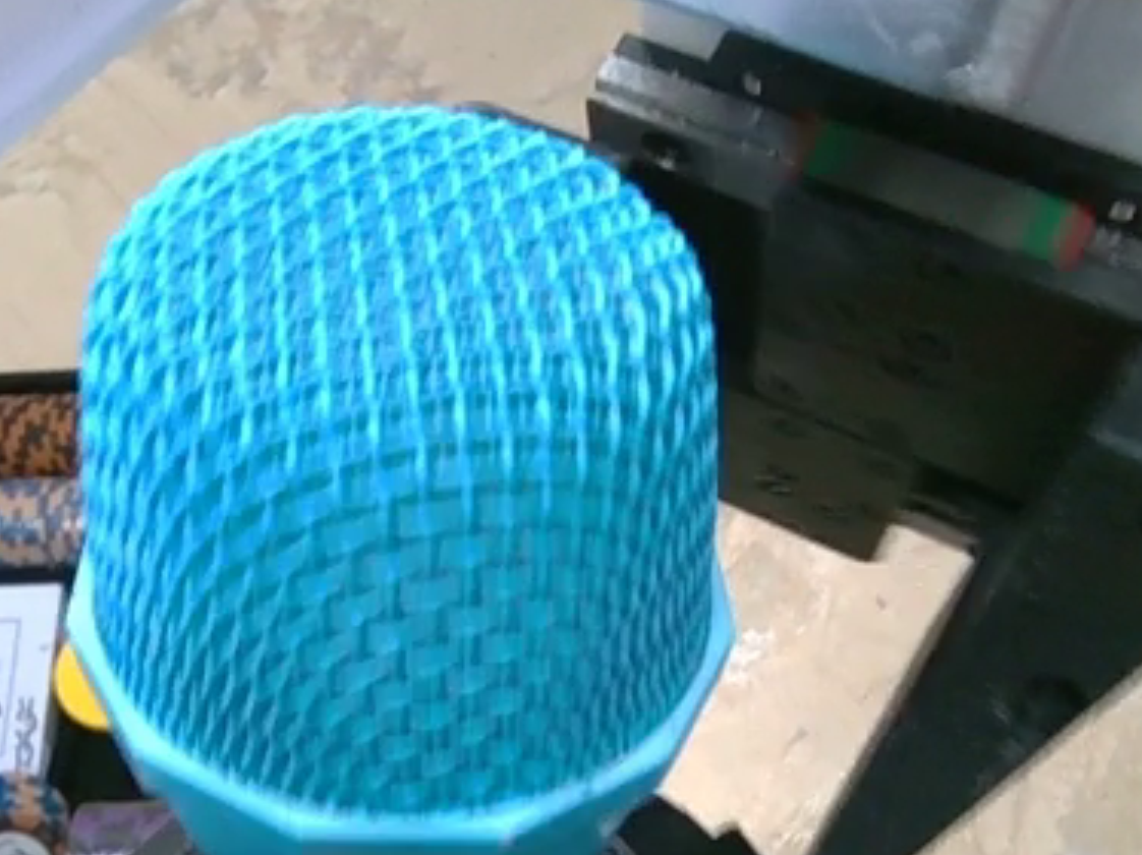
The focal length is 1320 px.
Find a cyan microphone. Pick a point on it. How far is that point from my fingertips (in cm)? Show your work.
Where the fingertips would meet: at (398, 841), depth ≈ 14.8 cm
Cyan microphone: at (398, 596), depth ≈ 7.6 cm
Forward = object depth − fingertip depth = 7.6 − 14.8 = -7.2 cm
Right of the fingertips ≈ 0.4 cm
Down from the fingertips ≈ -2.6 cm
Total distance = √(forward² + right² + down²) = √((-7.2)² + 0.4² + (-2.6)²) = 7.7 cm
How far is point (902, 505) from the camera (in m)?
0.186
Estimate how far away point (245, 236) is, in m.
0.077
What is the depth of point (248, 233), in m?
0.077
